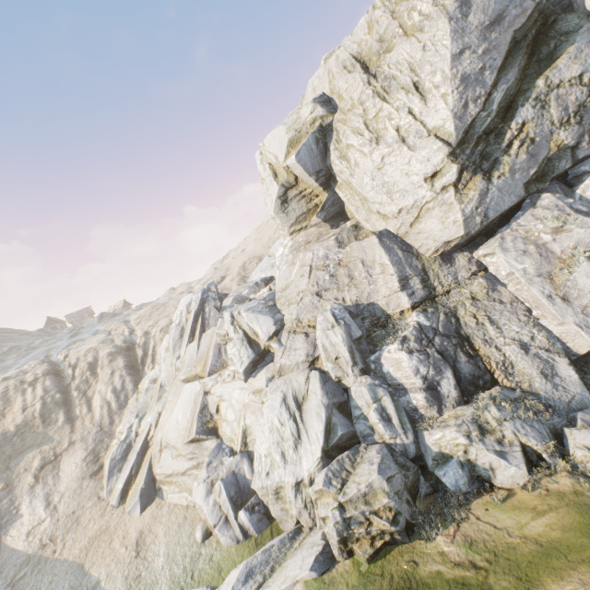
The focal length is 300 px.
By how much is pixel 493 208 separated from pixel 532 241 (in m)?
2.27

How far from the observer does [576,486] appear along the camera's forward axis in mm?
8586

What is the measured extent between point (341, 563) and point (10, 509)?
24.3 meters

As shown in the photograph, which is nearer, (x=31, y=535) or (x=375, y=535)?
(x=375, y=535)

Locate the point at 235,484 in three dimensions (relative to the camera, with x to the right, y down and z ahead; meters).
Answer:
(-3.09, 9.84, 15.32)

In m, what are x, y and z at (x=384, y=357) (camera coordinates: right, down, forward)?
(4.45, 3.08, 14.60)

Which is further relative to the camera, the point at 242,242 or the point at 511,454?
the point at 242,242

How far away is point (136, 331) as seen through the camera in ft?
136

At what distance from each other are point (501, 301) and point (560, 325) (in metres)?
2.30

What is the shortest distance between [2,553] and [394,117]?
34.1 m

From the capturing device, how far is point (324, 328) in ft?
52.1

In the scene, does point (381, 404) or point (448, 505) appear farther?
point (381, 404)

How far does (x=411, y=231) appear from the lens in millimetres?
16859

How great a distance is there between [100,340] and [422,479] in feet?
141

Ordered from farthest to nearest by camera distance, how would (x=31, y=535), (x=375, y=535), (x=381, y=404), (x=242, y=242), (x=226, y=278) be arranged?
(x=242, y=242), (x=226, y=278), (x=31, y=535), (x=381, y=404), (x=375, y=535)

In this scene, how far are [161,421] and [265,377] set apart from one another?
9.36 meters

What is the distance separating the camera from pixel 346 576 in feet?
32.1

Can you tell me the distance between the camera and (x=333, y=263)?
63.7 ft

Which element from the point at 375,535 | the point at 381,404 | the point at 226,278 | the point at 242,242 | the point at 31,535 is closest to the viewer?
the point at 375,535

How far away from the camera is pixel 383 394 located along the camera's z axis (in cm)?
1351

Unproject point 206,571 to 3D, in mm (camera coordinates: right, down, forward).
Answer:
(-3901, 12233, 13070)

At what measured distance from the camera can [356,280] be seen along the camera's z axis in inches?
704

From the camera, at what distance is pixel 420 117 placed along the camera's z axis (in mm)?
14703
